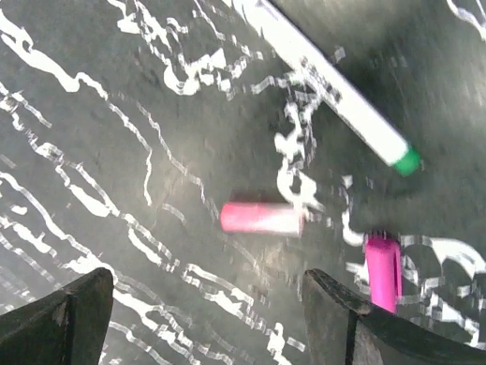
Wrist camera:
Prompt: If a robot wrongly reported which side of the white pen seen at [338, 89] the pink cap seen at [260, 218] is on, what did it report, right or left?
Response: right

Prompt: Would pushing the magenta cap seen at [383, 272] toward the pink cap seen at [260, 218] send it rightward in this image?
Response: no

Prompt: If you stood behind the camera looking the way it points, which hand would be on the side of the white pen seen at [338, 89]: left or right?
Response: right

Prompt: To push the magenta cap seen at [383, 272] toward the gripper, which side of it should your hand go on, right or left, as seen from the camera?
Response: right

